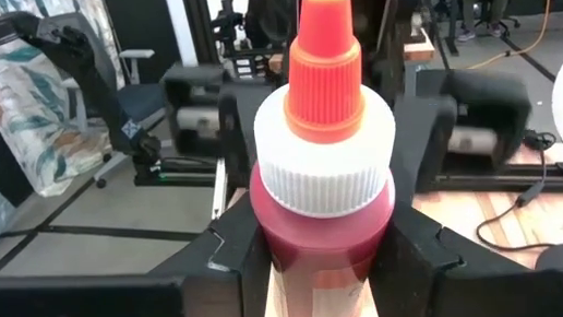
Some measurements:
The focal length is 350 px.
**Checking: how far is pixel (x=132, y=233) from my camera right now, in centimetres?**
about 208 cm

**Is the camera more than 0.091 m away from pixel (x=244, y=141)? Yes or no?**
yes

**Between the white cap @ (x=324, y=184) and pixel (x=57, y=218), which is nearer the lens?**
the white cap @ (x=324, y=184)

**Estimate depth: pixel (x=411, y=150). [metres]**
about 0.15 m

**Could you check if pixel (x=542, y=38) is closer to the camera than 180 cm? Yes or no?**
no

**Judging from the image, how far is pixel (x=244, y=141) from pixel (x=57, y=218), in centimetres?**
about 261 cm

